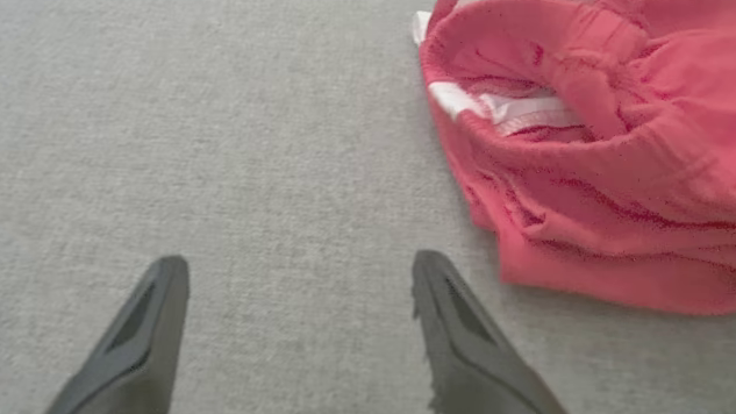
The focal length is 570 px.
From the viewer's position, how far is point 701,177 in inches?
5.79

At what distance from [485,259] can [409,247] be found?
0.076 ft

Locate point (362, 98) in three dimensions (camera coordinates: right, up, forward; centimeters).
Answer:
(-0.3, 4.3, 22.8)

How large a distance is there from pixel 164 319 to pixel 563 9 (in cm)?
16.1

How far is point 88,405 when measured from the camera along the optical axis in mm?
68

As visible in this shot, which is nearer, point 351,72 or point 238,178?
point 238,178

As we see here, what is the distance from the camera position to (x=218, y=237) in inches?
6.80

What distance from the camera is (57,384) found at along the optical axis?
137mm

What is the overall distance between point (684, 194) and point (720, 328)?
53 millimetres

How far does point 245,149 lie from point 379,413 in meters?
0.103

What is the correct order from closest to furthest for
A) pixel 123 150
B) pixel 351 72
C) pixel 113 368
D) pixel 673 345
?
pixel 113 368 < pixel 673 345 < pixel 123 150 < pixel 351 72

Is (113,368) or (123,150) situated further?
(123,150)

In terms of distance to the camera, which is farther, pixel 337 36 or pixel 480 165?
pixel 337 36

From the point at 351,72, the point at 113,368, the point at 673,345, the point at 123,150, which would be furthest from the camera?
the point at 351,72

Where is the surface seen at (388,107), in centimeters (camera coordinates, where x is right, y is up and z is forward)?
(0.8, 3.9, 22.5)

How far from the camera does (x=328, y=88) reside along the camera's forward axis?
230 millimetres

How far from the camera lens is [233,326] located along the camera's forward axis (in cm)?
15.4

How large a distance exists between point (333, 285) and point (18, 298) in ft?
0.297

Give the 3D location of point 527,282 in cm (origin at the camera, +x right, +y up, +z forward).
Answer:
(4.4, -2.1, 16.6)

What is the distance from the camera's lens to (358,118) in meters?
0.219

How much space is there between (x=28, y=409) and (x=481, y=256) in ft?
0.442

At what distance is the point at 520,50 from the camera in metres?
0.199

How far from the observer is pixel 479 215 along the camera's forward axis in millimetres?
183
